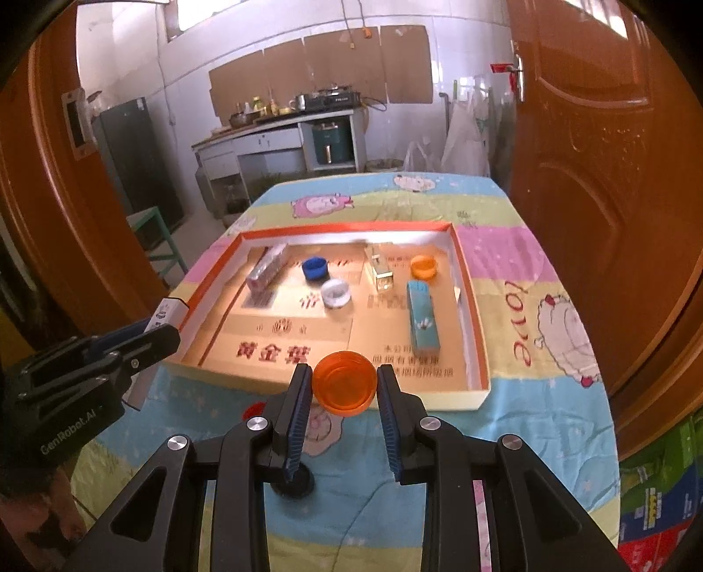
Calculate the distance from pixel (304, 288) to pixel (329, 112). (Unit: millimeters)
1436 mm

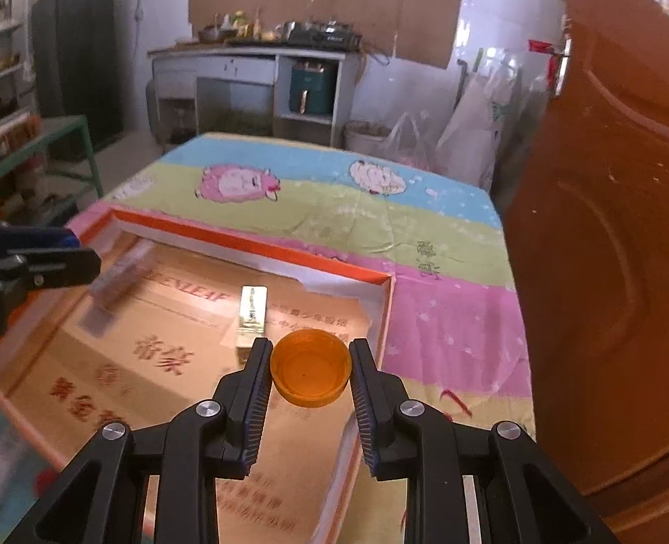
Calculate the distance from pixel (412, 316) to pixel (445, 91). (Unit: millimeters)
1811 mm

